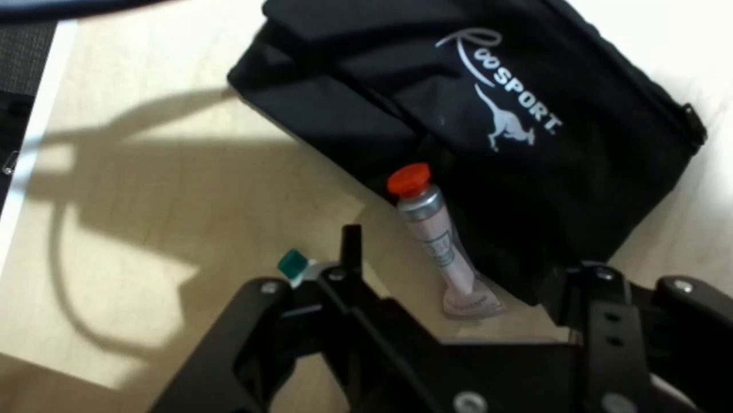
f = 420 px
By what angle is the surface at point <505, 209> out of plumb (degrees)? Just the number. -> 69
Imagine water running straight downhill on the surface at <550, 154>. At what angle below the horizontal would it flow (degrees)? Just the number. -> 6
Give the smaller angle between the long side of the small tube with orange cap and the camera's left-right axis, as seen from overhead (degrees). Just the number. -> 60
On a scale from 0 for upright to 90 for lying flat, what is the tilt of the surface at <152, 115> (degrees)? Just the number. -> 90
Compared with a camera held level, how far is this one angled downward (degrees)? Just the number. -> 79
